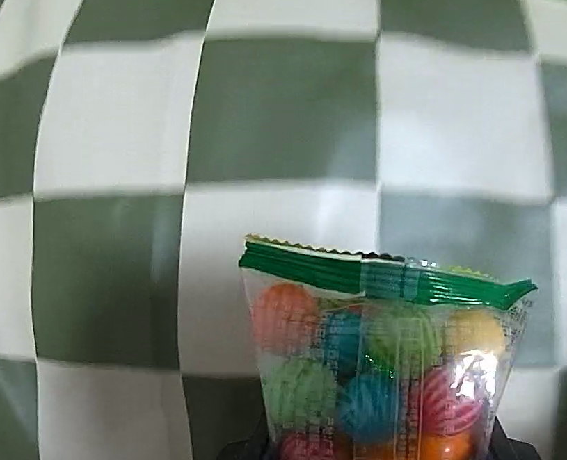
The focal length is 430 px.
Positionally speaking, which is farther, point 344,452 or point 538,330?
point 538,330

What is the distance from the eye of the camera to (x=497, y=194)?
15.2cm

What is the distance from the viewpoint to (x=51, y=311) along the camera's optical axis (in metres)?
0.16

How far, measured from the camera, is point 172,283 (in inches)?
6.28

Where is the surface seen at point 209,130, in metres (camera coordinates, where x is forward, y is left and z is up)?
(0.171, 0.031, 0.041)

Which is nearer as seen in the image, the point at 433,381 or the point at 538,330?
the point at 433,381

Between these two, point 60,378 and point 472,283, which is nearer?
point 472,283

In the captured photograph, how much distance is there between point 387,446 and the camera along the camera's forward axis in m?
0.08

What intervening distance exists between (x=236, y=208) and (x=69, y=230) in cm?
7.5

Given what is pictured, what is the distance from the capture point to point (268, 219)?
0.16 meters

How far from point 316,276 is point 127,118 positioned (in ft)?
0.42

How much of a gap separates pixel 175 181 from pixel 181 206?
1.1 centimetres

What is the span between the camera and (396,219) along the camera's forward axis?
15.5cm

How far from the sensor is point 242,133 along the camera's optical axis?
169 mm

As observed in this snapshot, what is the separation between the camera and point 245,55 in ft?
0.58

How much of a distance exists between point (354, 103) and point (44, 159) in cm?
14.0

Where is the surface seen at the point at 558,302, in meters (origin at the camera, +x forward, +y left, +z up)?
(0.138, -0.105, -0.026)

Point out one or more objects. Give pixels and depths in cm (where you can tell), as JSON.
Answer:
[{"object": "clear candy bag", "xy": [380, 401]}, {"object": "checkered cloth", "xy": [107, 251], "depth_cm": 16.5}]
